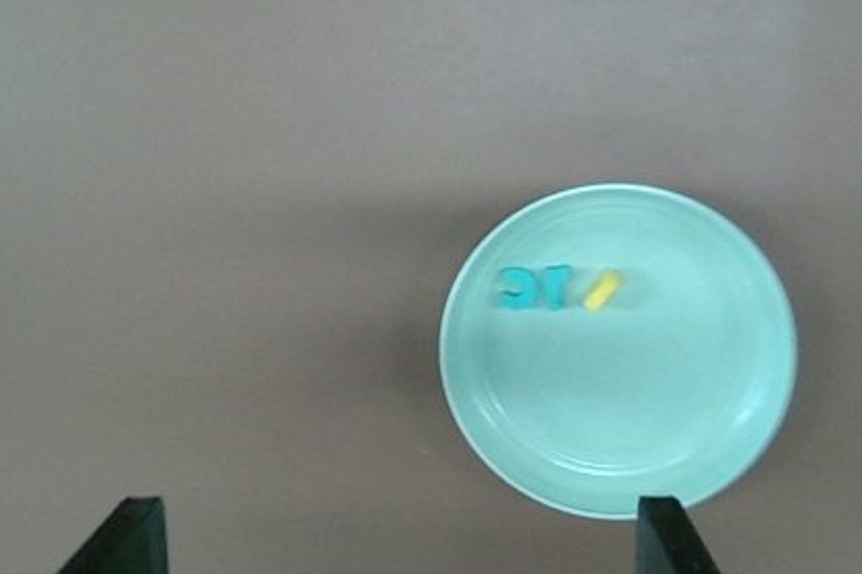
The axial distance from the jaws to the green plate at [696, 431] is 295 millimeters.
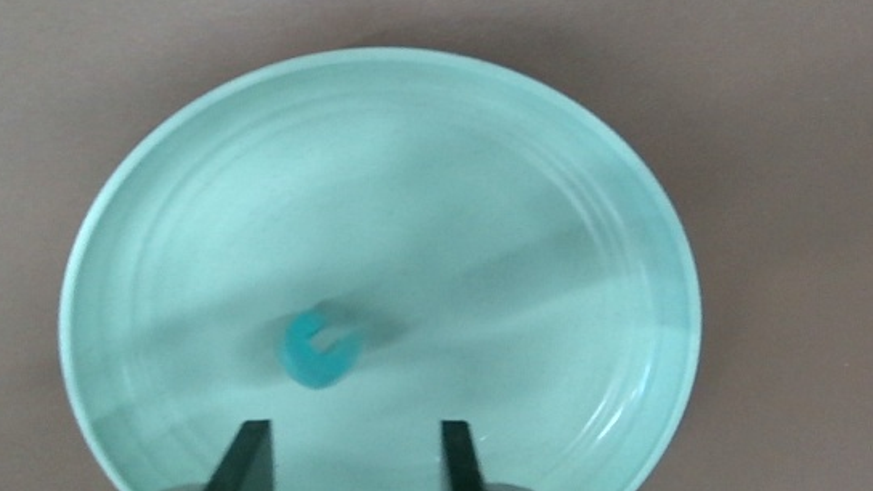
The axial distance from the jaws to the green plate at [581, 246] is 36 millimeters.
